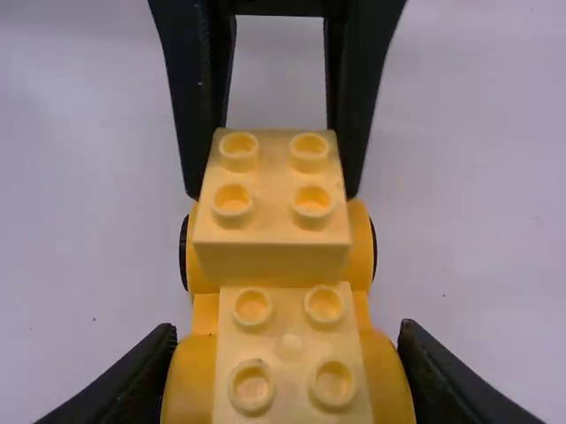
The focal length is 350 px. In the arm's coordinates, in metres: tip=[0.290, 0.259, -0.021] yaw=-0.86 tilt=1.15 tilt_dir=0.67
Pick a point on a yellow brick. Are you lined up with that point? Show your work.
Yellow brick: pixel (272, 256)
Going straight down, the gripper lands at: (286, 343)
Offset right in the picture ≈ -0.006 m
Offset up in the picture ≈ 0.008 m
Picture right, in the arm's axes = (cos(yaw), sin(yaw)) = (cos(-0.86), sin(-0.86)) = (0.652, -0.758)
Picture up, in the arm's axes = (-sin(yaw), cos(yaw)) = (0.758, 0.652)
Move = offset right * picture right + offset up * picture up = -0.006 * (0.652, -0.758) + 0.008 * (0.758, 0.652) = (0.002, 0.010) m
Target = tip + move = (0.290, 0.259) + (0.002, 0.010) = (0.292, 0.269) m
Distance to move = sqrt(0.002^2 + 0.010^2) = 0.010 m
Lined up (within 0.02 m)? 0.010 < 0.02, so yes
